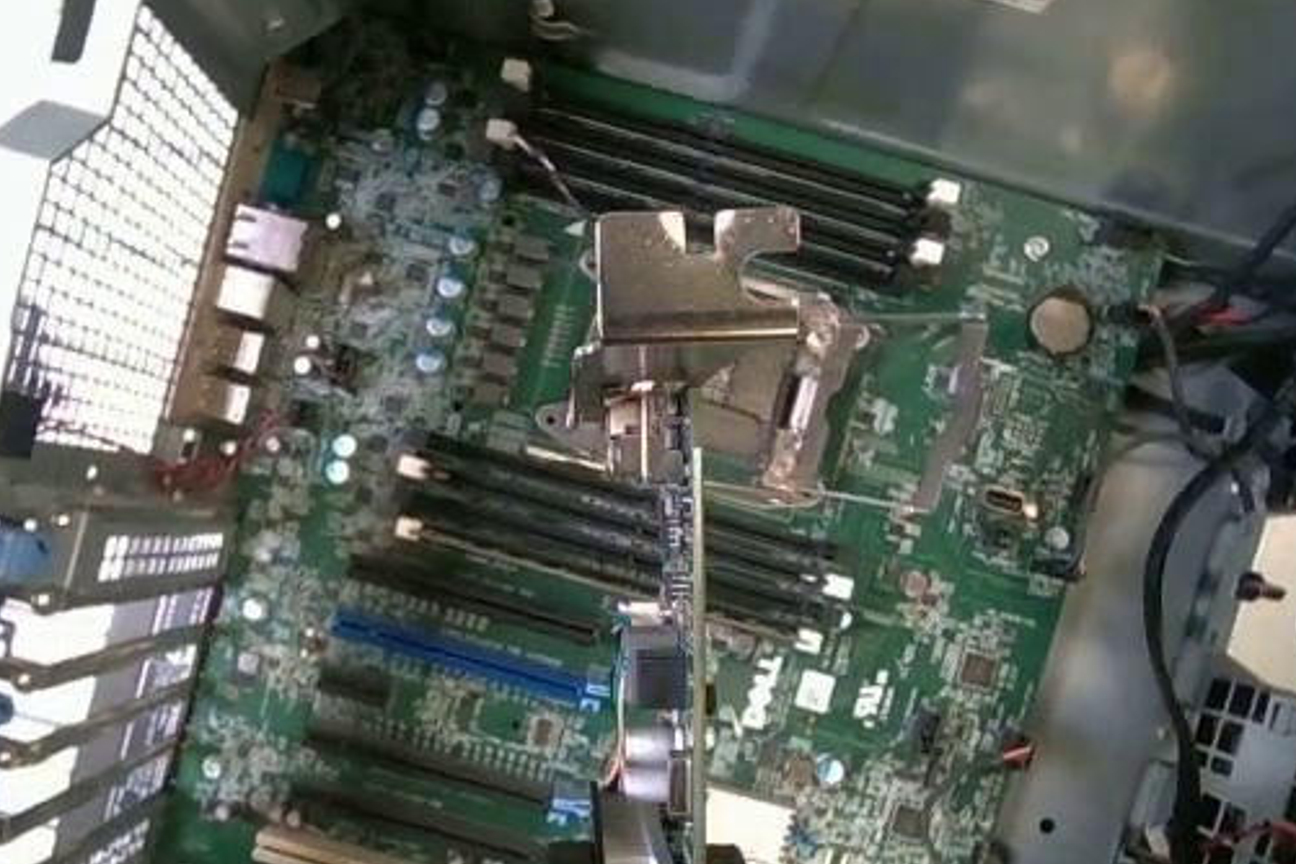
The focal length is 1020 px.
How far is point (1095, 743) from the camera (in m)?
0.36
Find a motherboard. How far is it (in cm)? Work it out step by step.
Pixel: (404, 720)
Endpoints: (242, 463), (1048, 641)
Size in pixels = sqrt((1048 - 242)^2 + (641 - 463)^2) = 825 px
Physical size ≈ 28.7 cm
Depth = focal length * physical size / size in pixels = 1020 * 28.7 / 825 = 35.5 cm
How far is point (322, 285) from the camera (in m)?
0.35
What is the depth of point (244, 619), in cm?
36.1
